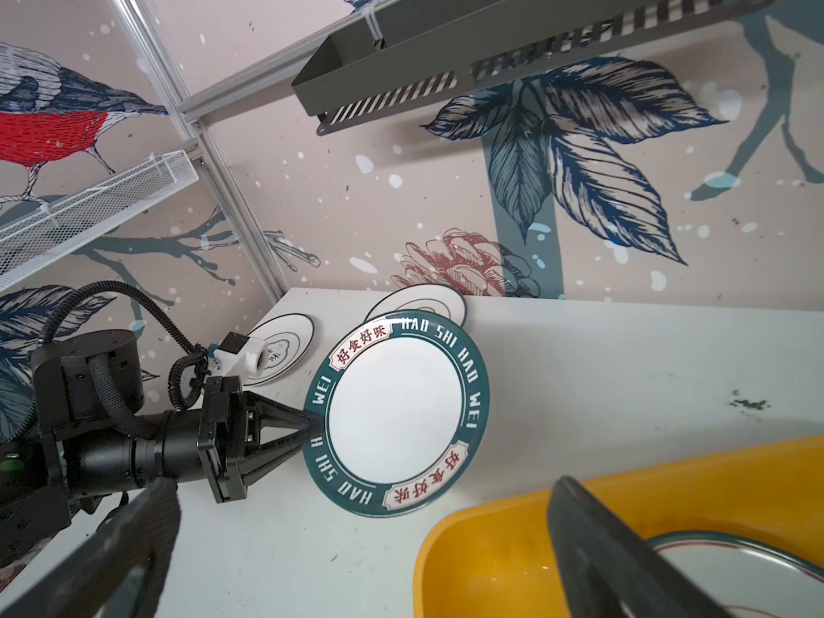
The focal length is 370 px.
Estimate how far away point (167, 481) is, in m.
0.094
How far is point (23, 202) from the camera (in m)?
0.567
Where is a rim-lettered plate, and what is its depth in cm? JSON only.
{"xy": [397, 392], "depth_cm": 35.6}
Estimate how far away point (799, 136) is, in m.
0.365
